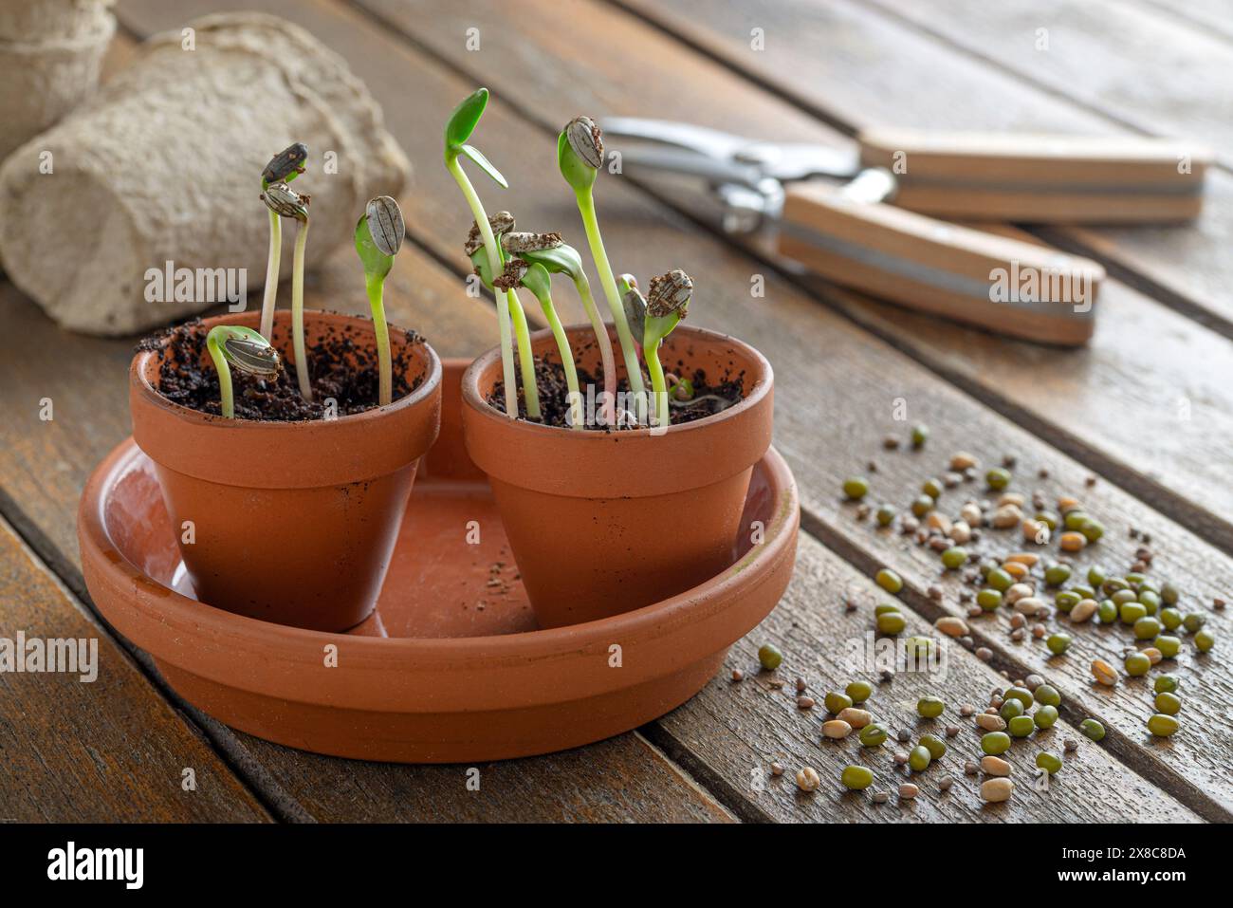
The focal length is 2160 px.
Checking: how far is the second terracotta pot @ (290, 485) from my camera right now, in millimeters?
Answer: approx. 405 mm
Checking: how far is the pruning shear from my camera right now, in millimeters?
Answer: approx. 667 mm
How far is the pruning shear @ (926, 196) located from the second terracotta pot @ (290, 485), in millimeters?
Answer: approx. 317 mm
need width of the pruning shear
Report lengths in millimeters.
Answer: approx. 53 mm
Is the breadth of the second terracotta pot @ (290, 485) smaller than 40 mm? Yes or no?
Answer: no
